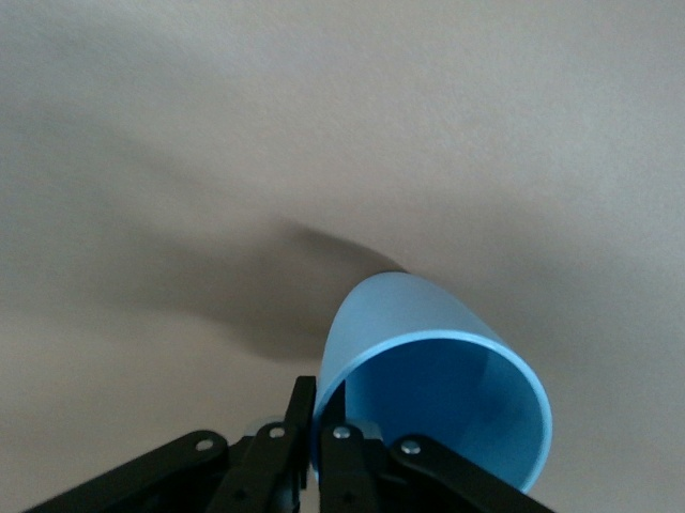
[request] So how far is the surface at (309, 461) from the cup at (432, 381), in centimetres? A rough figure will do.
[reply] 10 centimetres.
[request] When you look at this picture and think about how far things are from the camera, which would you say is nearer, the surface at (309, 461) or the surface at (225, 290)?
[reply] The surface at (309, 461).
[request] How far apart, point to point, are the surface at (655, 128) and the surface at (62, 175), in centimetres? A rough figure will do.
[reply] 29 centimetres.
